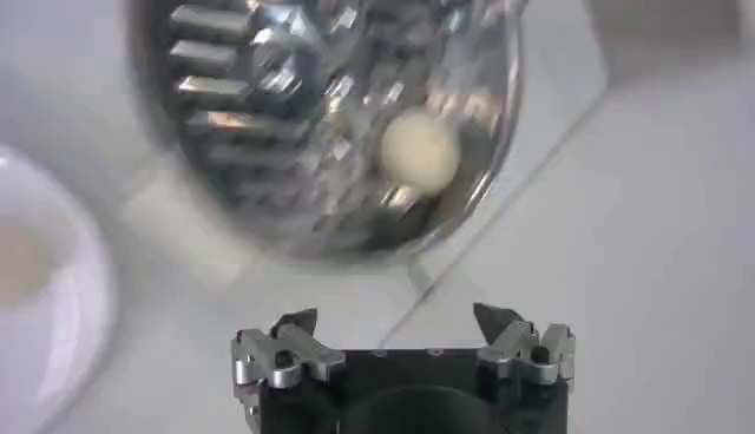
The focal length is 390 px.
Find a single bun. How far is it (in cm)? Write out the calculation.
Location: (418, 153)
Edge pixels: (385, 131), (456, 170)
Span in pixels = sqrt((456 - 385)^2 + (170 - 131)^2) = 81 px
Real span: about 7.3 cm
Depth = focal length * real span / span in pixels = 390 * 7.3 / 81 = 35.1 cm
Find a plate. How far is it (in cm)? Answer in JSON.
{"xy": [52, 307], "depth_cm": 35.6}
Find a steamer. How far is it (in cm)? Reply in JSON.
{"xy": [254, 130], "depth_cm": 29.7}
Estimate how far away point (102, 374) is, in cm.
39.1
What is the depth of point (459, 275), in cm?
60.7
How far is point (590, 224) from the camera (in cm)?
54.2
